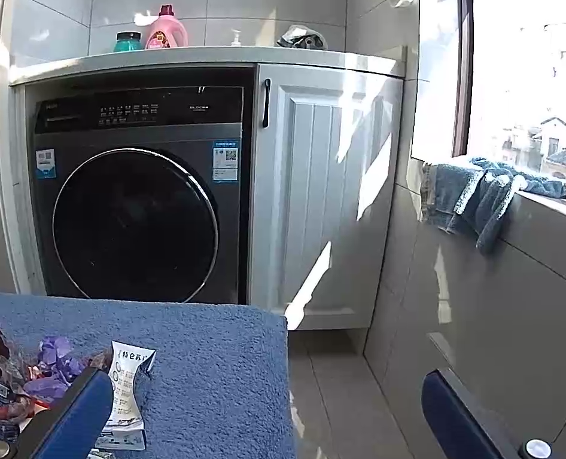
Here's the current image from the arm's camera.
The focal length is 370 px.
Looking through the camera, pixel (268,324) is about 52cm away.
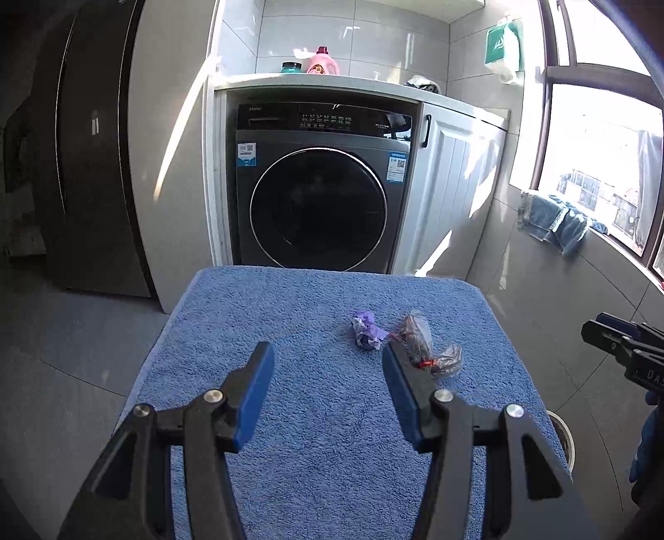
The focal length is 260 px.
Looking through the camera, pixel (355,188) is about 81cm away.
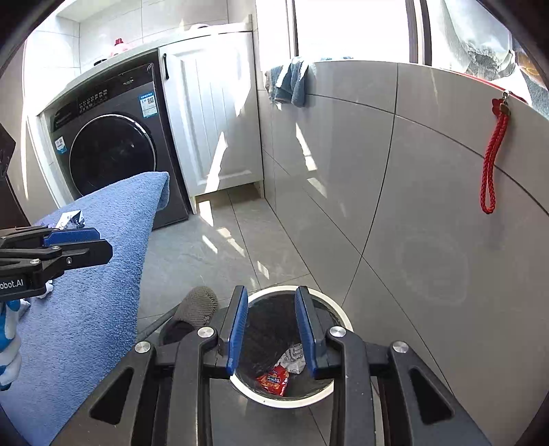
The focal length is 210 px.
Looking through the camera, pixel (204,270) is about 83cm away.
